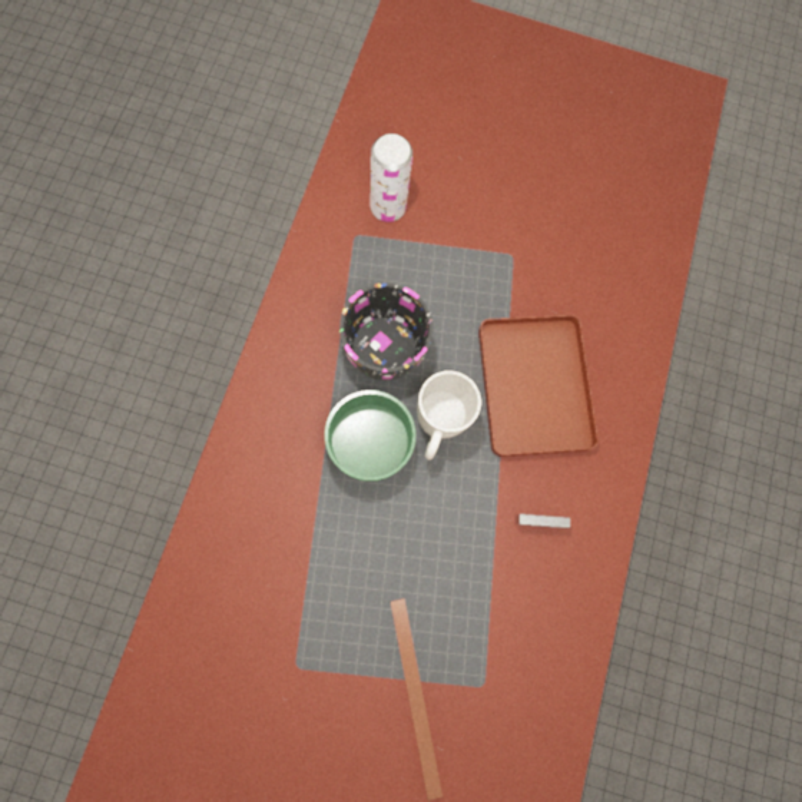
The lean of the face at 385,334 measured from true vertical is 90 deg.
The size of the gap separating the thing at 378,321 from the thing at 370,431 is 0.021 metres.
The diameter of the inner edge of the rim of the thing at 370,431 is 0.107 metres.
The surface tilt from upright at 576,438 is 90 deg.
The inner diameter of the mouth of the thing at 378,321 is 0.110 metres.
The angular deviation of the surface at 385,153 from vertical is 89 deg.
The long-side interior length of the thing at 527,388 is 0.190 metres.
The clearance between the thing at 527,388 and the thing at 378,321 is 0.081 metres.
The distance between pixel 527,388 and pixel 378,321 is 0.231 metres.
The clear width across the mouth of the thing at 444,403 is 0.073 metres.
